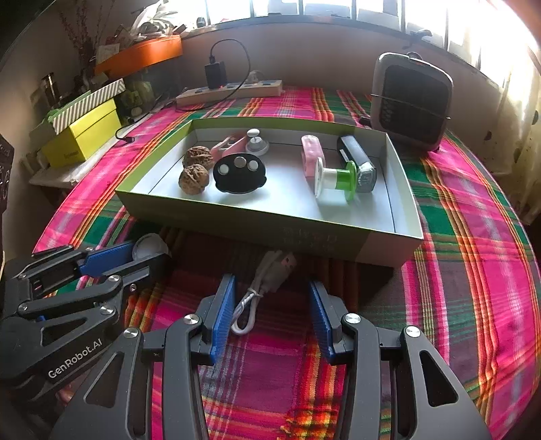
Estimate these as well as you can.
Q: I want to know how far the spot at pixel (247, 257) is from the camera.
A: 14.2 centimeters
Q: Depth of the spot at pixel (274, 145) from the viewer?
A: 22.9 centimeters
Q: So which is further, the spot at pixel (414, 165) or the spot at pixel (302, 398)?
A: the spot at pixel (414, 165)
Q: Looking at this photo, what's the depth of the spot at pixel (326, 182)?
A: 15.3 centimeters
